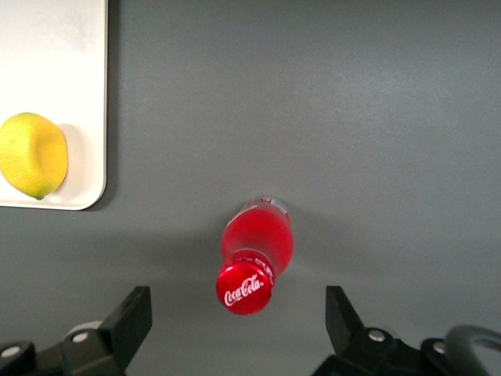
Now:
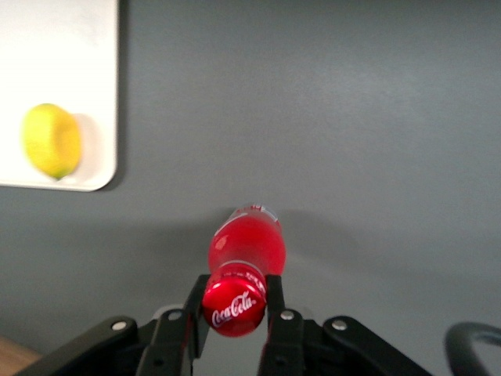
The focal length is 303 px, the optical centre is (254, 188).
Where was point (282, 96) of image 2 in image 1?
[292, 100]
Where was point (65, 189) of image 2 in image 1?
[49, 208]
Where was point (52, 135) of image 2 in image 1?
[30, 148]
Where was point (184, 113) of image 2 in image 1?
[182, 122]
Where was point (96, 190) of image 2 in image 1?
[85, 209]
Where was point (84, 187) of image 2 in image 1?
[71, 206]
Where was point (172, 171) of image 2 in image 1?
[169, 187]
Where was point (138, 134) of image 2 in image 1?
[131, 146]
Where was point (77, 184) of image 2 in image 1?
[62, 203]
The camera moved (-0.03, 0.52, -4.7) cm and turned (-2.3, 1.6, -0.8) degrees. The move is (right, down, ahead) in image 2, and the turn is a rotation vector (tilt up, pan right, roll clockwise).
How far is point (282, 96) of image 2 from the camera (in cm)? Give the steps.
Same point in image 1: (292, 100)
Lens distortion: small
Without the rotation = (292, 100) rotated by (2.3, -1.6, 0.8) degrees = (285, 87)
Parallax in y = 87 - 96 = -9 px, too small to triangulate
Estimated depth ~ 35.9 cm
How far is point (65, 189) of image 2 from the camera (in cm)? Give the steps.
Same point in image 1: (49, 208)
Lens distortion: small
Without the rotation = (49, 208) rotated by (2.3, -1.6, 0.8) degrees = (37, 193)
Parallax in x = 37 - 65 = -28 px
Pixels from centre = 37 - 254 = -217 px
Depth = (focal length * move right - pixels from centre * move ahead) / parallax = (303 * (-0.03) - (-217) * (-4.7)) / (-28) = (-9.09 - 1019.9) / (-28) = -1028.99 / (-28) = 36.7 cm
